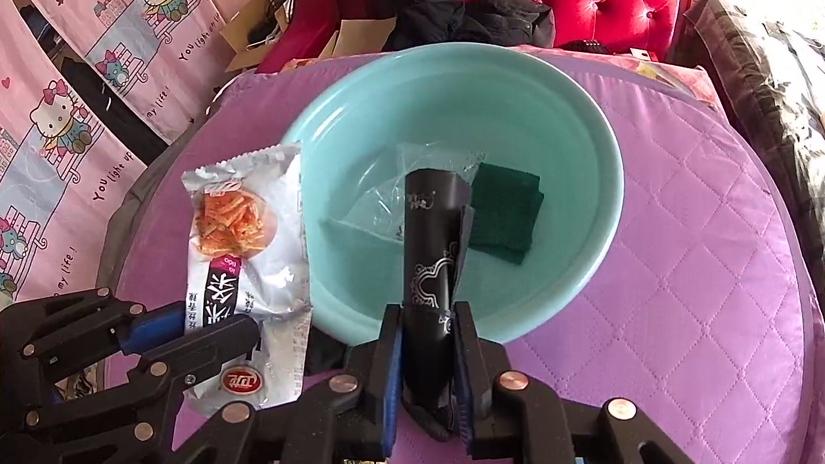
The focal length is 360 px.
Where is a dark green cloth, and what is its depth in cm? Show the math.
Pixel: (508, 198)
Edges: (490, 254), (513, 169)
Apparent size = sqrt((513 - 490)**2 + (254 - 169)**2) = 88 px
Actual size ~ 7.6 cm
Depth = focal length * actual size / apparent size = 360 * 7.6 / 88 = 31.1 cm
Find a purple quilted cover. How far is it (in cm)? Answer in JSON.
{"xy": [697, 321], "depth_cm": 22.3}
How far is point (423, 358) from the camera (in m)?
0.10
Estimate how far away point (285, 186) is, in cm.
13.6
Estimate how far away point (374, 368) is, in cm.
8.6
